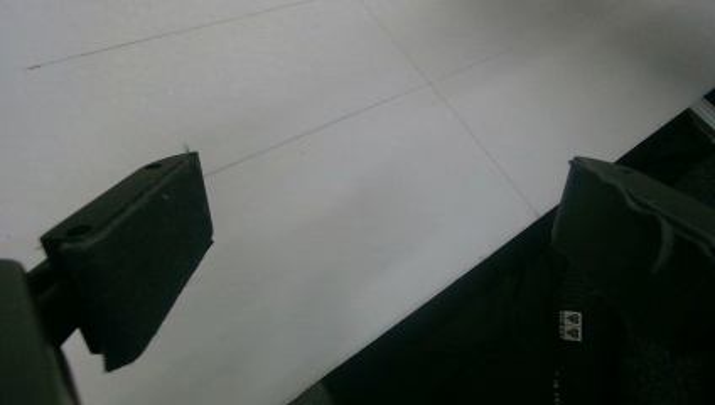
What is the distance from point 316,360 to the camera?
0.154 metres

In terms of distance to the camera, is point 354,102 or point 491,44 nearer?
point 354,102

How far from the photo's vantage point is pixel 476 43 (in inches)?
10.57

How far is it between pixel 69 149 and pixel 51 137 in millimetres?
11

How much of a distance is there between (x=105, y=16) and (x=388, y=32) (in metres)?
0.170

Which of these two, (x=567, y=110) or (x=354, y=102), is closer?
(x=354, y=102)

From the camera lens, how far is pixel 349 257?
0.177 metres

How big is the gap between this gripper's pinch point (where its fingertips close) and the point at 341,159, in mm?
95

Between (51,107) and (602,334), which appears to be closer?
(51,107)

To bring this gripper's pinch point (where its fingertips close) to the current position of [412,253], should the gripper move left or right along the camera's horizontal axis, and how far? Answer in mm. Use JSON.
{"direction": "right", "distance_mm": 23}

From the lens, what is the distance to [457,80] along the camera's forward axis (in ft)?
0.810

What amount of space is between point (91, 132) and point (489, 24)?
0.898 feet

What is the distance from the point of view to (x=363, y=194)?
193 mm

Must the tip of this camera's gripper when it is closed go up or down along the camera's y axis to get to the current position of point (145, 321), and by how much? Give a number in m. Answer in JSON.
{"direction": "down", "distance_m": 0.027}

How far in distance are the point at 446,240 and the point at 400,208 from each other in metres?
0.029

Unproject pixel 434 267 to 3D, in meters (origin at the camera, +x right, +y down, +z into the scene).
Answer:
(0.039, 0.033, 0.185)

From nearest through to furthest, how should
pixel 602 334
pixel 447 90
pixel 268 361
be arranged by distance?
pixel 268 361 < pixel 602 334 < pixel 447 90

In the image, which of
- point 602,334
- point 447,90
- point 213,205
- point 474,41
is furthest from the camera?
point 474,41

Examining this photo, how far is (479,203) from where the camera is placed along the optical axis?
8.19 inches

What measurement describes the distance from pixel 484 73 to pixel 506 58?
0.095ft

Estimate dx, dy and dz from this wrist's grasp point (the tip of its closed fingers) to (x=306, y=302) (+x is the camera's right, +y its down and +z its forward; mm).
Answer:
(-28, 49, 55)

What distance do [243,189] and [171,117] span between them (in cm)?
5.5

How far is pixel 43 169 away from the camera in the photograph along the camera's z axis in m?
0.162

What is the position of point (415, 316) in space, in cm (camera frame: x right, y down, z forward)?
(2.7, 5.4, 17.2)

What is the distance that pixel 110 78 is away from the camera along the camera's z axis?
0.618ft

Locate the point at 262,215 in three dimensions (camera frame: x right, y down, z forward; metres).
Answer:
(-0.046, 0.006, 0.176)

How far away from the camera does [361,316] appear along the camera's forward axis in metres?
0.166
